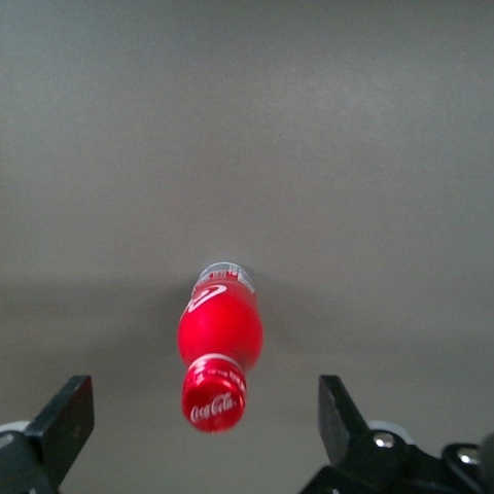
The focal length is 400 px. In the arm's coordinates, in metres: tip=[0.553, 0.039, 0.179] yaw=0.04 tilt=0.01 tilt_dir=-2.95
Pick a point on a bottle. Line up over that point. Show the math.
Bottle: pixel (219, 329)
Going straight down, the gripper lands at: (202, 374)
Error right in the image ≈ 0.005 m
Error up in the image ≈ 0.006 m
Image right, in the arm's axes = (cos(yaw), sin(yaw)) = (cos(0.04), sin(0.04)) = (0.999, 0.040)
Image up, in the arm's axes = (-sin(yaw), cos(yaw)) = (-0.040, 0.999)
Move = error right × image right + error up × image up = 0.005 × (0.999, 0.040) + 0.006 × (-0.040, 0.999) = (0.005, 0.006) m
New position = tip + move = (0.553, 0.039) + (0.005, 0.006) = (0.558, 0.045) m
Length of the move = √(0.005² + 0.006²) = 0.008 m
Lined up before moving (within 0.02 m)? 0.008 < 0.02, so yes
